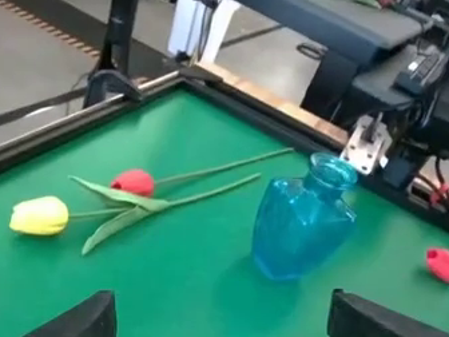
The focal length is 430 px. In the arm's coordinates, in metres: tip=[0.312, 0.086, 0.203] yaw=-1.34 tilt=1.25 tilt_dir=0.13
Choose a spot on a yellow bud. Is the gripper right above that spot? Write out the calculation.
Yellow bud: pixel (42, 214)
Spot straight below the gripper: below the picture
Error right in the picture ≈ -0.090 m
Error up in the picture ≈ 0.226 m
Picture right, in the arm's axes = (cos(yaw), sin(yaw)) = (cos(-1.34), sin(-1.34)) = (0.229, -0.973)
Picture up, in the arm's axes = (-sin(yaw), cos(yaw)) = (0.973, 0.229)
Move = error right × picture right + error up × picture up = -0.090 × (0.229, -0.973) + 0.226 × (0.973, 0.229) = (0.199, 0.139) m
Target = tip + move = (0.312, 0.086) + (0.199, 0.139) = (0.511, 0.225) m
Distance to move = √(0.199² + 0.139²) = 0.243 m
Lined up (within 0.02 m)? 0.243 ≥ 0.02, so no
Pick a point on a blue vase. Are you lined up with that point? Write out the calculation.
Blue vase: pixel (306, 217)
Spot straight below the gripper: below the picture
Error right in the picture ≈ 0.130 m
Error up in the picture ≈ 0.229 m
Picture right, in the arm's axes = (cos(yaw), sin(yaw)) = (cos(-1.34), sin(-1.34)) = (0.229, -0.973)
Picture up, in the arm's axes = (-sin(yaw), cos(yaw)) = (0.973, 0.229)
Move = error right × picture right + error up × picture up = 0.130 × (0.229, -0.973) + 0.229 × (0.973, 0.229) = (0.253, -0.074) m
Target = tip + move = (0.312, 0.086) + (0.253, -0.074) = (0.565, 0.012) m
Distance to move = √(0.253² + (-0.074)²) = 0.264 m
Lined up (within 0.02 m)? 0.264 ≥ 0.02, so no
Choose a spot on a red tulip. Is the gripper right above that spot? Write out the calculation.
Red tulip: pixel (134, 181)
Spot straight below the gripper: below the picture
Error right in the picture ≈ -0.018 m
Error up in the picture ≈ 0.311 m
Picture right, in the arm's axes = (cos(yaw), sin(yaw)) = (cos(-1.34), sin(-1.34)) = (0.229, -0.973)
Picture up, in the arm's axes = (-sin(yaw), cos(yaw)) = (0.973, 0.229)
Move = error right × picture right + error up × picture up = -0.018 × (0.229, -0.973) + 0.311 × (0.973, 0.229) = (0.298, 0.089) m
Target = tip + move = (0.312, 0.086) + (0.298, 0.089) = (0.610, 0.175) m
Distance to move = √(0.298² + 0.089²) = 0.311 m
Lined up (within 0.02 m)? 0.311 ≥ 0.02, so no
